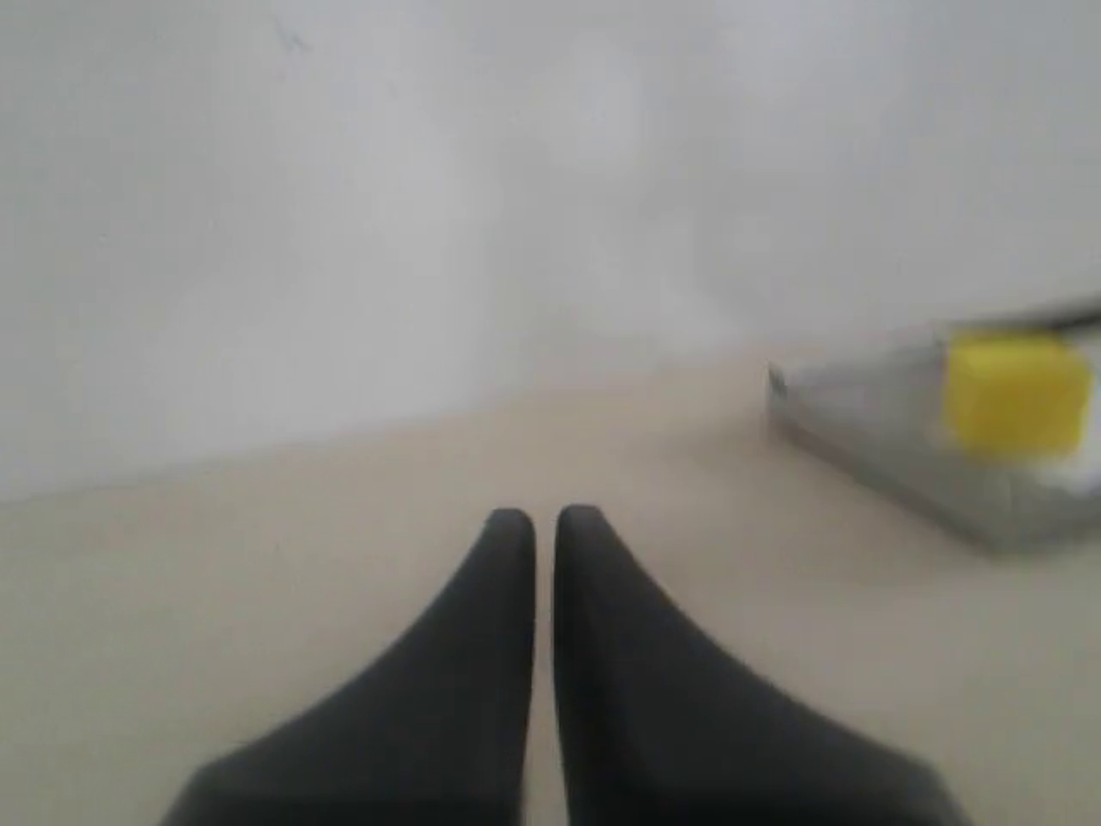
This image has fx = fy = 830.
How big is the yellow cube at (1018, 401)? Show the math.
Actual span ~ 8.1 cm
Endpoints: (1018, 334), (1018, 458)
Span in the image = 458 - 334 = 124 px
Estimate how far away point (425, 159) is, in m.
0.630
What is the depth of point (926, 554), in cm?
47.0
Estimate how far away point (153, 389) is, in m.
0.627
